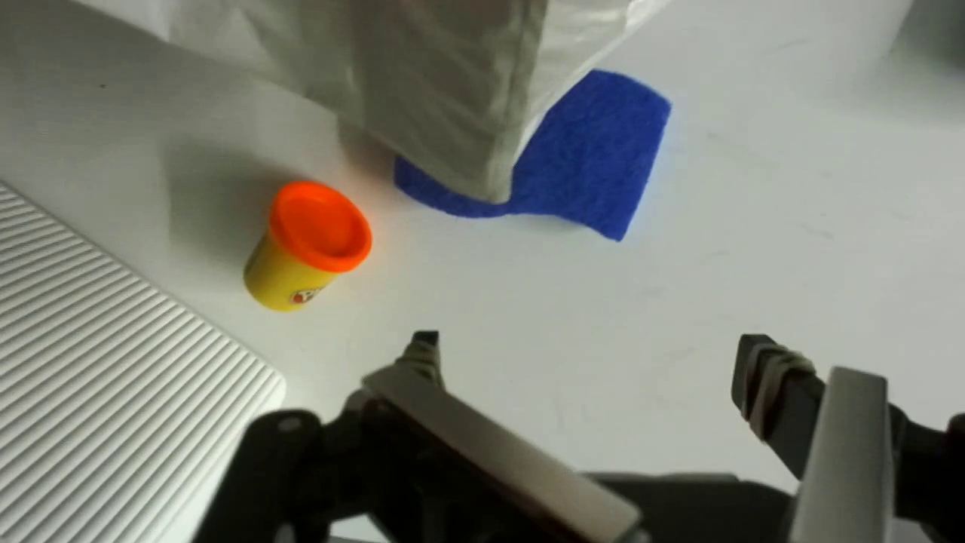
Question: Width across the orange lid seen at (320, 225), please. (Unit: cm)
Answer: around 4.9cm

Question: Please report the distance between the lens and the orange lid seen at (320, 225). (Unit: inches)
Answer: around 10.4in

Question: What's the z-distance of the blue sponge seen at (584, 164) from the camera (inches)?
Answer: around 9.4in

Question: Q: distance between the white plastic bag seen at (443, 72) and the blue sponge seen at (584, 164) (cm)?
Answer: around 10.7cm

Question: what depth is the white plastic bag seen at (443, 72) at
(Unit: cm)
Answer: around 14.6cm

